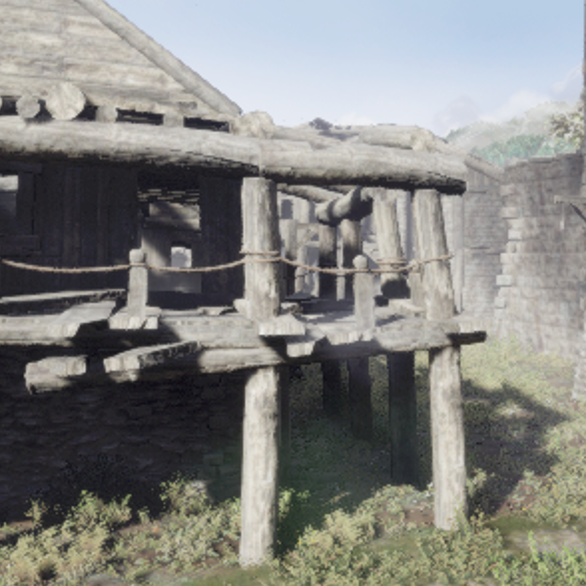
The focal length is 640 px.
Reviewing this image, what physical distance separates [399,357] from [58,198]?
5.82 meters

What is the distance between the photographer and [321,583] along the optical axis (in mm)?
7067

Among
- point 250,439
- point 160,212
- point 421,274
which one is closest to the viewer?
point 250,439

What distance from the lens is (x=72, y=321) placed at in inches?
282

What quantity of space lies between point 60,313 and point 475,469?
6.82m

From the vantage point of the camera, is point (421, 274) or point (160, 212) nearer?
point (421, 274)

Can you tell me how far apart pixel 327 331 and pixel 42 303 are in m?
3.40

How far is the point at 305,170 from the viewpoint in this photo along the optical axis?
8.19m

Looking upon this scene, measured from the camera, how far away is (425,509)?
9.55 m

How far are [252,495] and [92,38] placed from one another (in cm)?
710

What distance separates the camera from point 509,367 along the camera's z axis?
67.7 feet

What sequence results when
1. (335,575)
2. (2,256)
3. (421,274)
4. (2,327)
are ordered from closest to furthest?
(335,575) → (2,327) → (421,274) → (2,256)

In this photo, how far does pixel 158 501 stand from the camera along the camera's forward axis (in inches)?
386

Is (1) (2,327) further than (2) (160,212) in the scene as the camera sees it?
No

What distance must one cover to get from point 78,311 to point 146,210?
14.6 m

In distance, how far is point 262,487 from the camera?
788cm

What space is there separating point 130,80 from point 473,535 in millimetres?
8144

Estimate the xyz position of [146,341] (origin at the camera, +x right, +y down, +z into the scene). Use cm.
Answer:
(-159, 50, 762)

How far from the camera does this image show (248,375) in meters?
7.99

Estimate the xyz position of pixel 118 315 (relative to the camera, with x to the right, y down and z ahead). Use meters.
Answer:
(-1.91, 0.20, 7.66)

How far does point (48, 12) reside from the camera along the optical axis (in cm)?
987

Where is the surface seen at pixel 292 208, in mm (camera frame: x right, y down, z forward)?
(89, -4660, 34200)
